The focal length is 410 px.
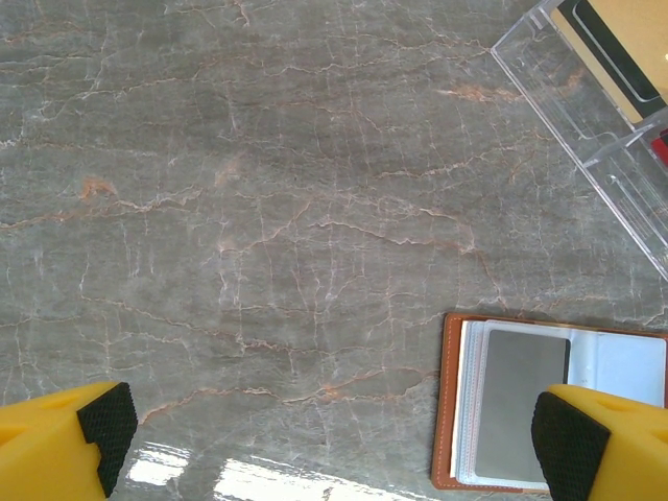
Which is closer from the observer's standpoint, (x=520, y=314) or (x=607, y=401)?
(x=607, y=401)

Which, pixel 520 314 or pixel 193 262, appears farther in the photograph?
pixel 520 314

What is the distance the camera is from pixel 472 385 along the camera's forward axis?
0.242m

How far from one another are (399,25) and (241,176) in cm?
14.2

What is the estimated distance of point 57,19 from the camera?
240 mm

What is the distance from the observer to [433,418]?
24.9 centimetres

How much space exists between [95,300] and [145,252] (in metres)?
0.038

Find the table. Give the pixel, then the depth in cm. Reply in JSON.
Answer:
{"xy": [261, 208], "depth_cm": 24.6}

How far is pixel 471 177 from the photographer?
26.3 cm

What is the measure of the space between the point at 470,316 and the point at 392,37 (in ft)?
0.605

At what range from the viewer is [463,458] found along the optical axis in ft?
0.782

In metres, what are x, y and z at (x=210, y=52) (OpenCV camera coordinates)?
(-0.072, -0.121, 0.249)

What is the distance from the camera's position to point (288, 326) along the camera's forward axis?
24.2 centimetres

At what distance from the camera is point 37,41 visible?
0.237m

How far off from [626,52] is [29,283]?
366 mm

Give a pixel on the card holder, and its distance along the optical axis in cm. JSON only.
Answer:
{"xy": [508, 407], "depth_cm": 24.3}

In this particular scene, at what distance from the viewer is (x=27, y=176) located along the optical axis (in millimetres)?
231

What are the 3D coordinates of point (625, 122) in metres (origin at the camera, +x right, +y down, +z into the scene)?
(0.202, -0.088, 0.277)

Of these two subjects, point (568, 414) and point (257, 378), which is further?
point (257, 378)
